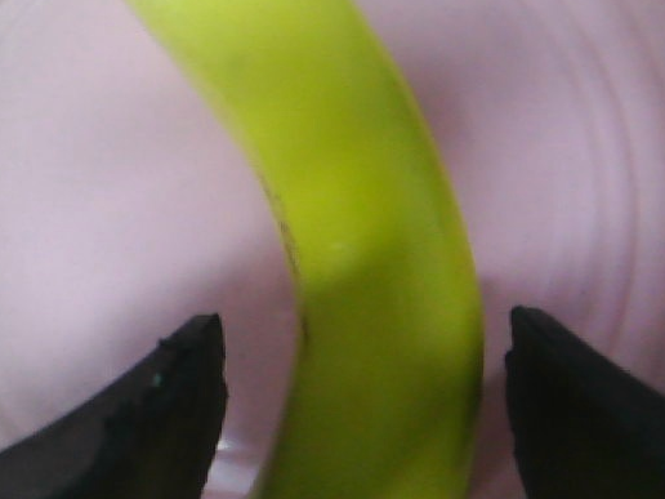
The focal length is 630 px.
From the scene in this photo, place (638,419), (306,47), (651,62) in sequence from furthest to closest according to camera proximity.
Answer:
(651,62)
(306,47)
(638,419)

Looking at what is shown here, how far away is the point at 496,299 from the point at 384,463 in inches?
2.06

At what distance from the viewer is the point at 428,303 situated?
11.0cm

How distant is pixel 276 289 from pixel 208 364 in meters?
0.045

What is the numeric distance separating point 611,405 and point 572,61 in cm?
9.4

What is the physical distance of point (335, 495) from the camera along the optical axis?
11.0cm

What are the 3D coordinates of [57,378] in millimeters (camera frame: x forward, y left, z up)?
(147, 61, -28)

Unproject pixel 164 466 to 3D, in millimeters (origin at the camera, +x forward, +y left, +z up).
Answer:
(87, 22, -28)

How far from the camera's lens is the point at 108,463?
0.069 meters

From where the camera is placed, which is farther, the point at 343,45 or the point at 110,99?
the point at 110,99

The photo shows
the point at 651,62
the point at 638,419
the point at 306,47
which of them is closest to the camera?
the point at 638,419

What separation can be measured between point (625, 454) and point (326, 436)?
0.177ft

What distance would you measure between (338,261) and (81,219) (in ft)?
0.237

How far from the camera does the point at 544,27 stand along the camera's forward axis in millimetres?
146

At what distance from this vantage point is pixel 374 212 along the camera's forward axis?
0.109 metres

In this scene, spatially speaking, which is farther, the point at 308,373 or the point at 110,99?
the point at 110,99

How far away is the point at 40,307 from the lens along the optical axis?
150mm

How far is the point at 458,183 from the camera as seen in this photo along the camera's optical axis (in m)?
0.148

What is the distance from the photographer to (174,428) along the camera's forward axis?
0.298 feet

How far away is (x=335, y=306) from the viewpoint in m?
0.112

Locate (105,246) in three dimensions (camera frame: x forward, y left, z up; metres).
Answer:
(0.151, 0.053, 0.001)

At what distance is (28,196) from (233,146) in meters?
0.048

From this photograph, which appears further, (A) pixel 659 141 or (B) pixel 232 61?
(A) pixel 659 141
